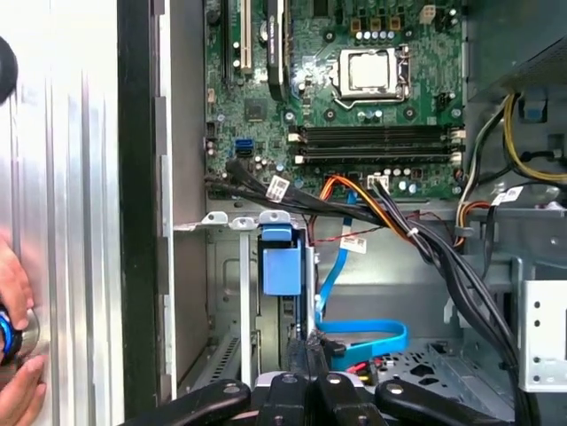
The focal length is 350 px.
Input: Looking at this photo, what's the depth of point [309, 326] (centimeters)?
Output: 20.9
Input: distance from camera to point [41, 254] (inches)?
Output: 14.6
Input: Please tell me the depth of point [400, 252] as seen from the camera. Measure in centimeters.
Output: 35.2
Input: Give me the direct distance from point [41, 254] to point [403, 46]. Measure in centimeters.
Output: 42.2
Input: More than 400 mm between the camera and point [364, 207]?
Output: no
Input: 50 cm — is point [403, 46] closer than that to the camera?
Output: yes
